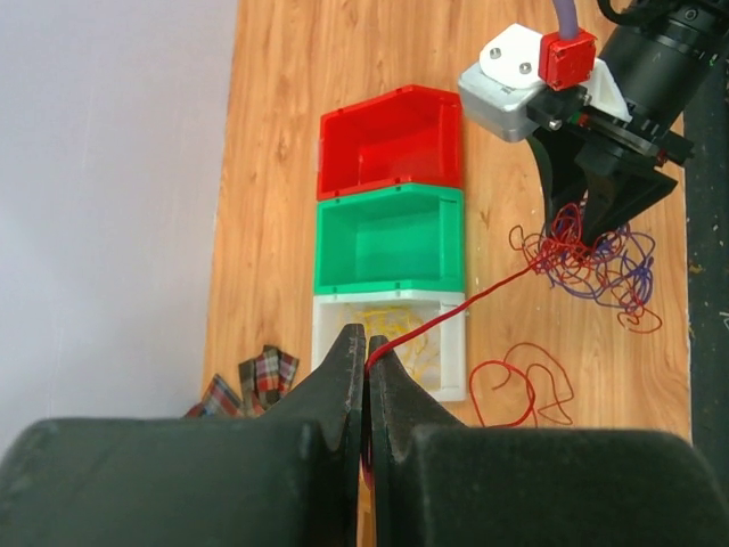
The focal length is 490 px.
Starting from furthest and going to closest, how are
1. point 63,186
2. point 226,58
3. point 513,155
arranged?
point 226,58, point 63,186, point 513,155

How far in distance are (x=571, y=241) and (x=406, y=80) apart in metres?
0.41

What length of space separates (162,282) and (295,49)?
0.44 m

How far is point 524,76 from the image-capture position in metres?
0.24

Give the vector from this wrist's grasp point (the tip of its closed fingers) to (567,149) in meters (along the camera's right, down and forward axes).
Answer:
(0.127, -0.097, 0.157)

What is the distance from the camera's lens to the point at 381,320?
61.6 centimetres

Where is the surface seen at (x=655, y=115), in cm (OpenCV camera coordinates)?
(15.8, -8.5, 26.3)

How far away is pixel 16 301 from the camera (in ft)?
2.03

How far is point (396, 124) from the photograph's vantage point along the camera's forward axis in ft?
2.14

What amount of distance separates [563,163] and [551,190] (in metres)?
0.02

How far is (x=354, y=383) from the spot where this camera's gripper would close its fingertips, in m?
0.05

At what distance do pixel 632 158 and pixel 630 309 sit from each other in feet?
0.87

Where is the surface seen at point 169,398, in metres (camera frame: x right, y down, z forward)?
(-0.315, 0.201, 0.791)

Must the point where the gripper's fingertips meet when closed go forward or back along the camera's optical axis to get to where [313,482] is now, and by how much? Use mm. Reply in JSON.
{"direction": "back", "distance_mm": 109}

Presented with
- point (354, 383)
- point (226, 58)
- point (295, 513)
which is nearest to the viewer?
point (295, 513)

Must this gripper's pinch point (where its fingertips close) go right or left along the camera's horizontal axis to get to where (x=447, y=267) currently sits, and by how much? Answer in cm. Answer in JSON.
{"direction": "right", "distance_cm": 9.3}

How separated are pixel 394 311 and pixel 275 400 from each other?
24.6 cm

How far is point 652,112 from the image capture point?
0.26 metres

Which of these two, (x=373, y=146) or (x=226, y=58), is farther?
(x=226, y=58)

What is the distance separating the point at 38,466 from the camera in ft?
0.11

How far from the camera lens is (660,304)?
46.9 centimetres

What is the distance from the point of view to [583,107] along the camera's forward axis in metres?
0.26

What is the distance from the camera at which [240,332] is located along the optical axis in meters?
0.80

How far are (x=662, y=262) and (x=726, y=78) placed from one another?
0.623ft

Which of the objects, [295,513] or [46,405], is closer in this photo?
[295,513]

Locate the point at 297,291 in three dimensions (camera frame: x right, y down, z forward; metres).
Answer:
(-0.100, 0.027, 0.741)
